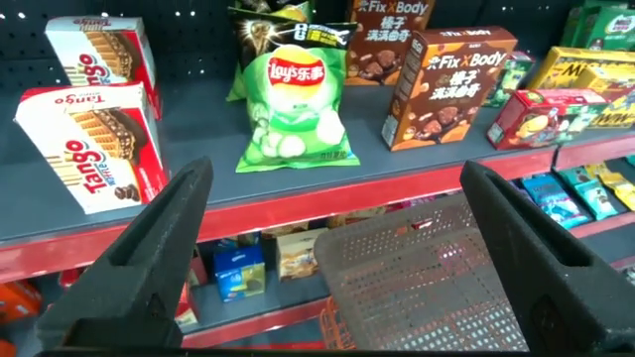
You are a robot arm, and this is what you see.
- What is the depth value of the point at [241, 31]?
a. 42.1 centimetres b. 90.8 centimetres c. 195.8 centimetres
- a
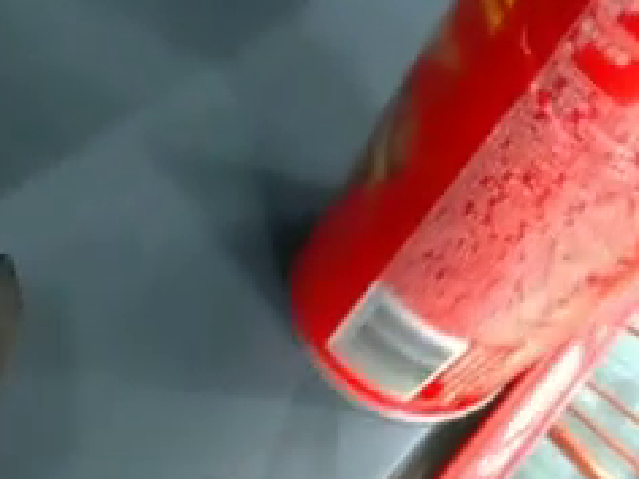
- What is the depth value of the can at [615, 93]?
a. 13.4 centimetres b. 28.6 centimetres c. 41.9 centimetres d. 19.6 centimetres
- a
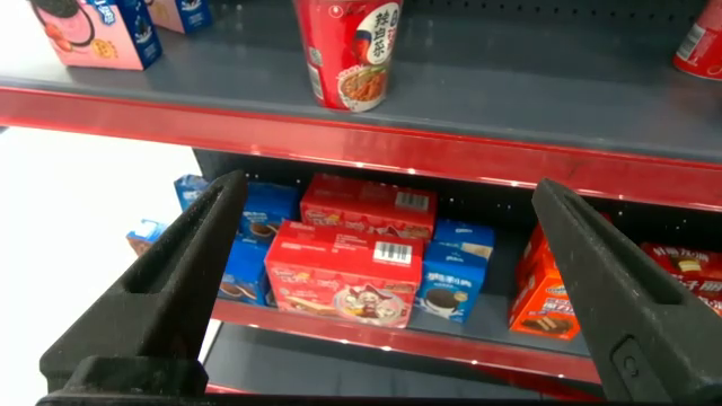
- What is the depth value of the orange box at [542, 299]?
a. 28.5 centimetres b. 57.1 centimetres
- b
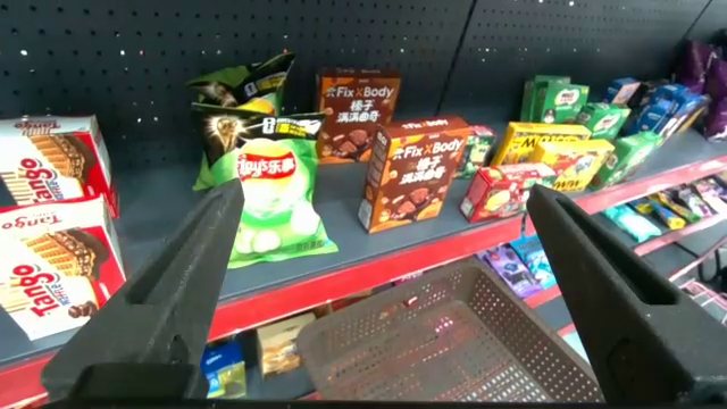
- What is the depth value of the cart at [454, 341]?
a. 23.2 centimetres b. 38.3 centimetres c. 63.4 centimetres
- c
